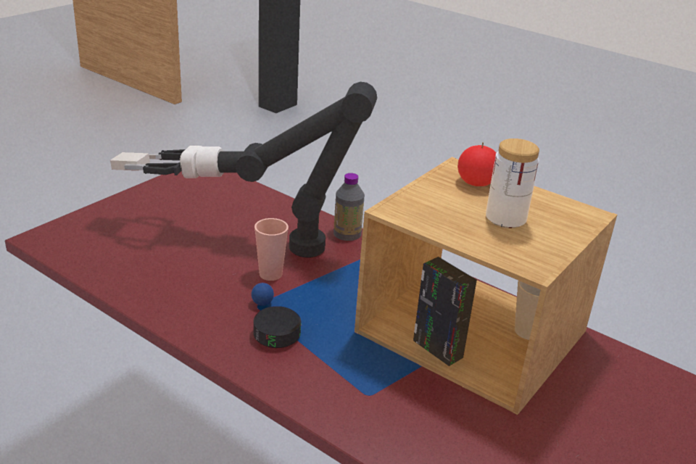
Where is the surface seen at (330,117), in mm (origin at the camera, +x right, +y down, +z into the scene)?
(-32, -217, 1495)

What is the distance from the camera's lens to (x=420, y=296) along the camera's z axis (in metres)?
1.363

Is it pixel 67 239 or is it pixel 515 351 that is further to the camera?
pixel 67 239

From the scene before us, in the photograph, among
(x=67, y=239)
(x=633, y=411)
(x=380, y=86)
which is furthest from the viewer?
(x=380, y=86)

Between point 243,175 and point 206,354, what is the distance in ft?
1.294

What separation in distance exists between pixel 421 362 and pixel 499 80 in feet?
12.781

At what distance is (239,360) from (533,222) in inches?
21.72

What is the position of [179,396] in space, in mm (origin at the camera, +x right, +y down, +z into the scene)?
(-507, 496, 2371)

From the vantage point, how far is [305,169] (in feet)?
12.257

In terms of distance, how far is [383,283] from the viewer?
1452mm

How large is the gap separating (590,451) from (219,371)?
2.007 feet

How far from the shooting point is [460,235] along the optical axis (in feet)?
4.156

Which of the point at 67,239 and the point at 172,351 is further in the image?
the point at 67,239

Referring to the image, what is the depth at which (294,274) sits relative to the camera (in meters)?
1.592

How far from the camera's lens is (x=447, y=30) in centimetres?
585.0

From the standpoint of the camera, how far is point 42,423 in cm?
224.7

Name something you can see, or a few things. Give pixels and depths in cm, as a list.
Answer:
- bottle (349, 209): 167.7 cm
- box (444, 310): 132.7 cm

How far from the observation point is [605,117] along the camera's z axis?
4.541m
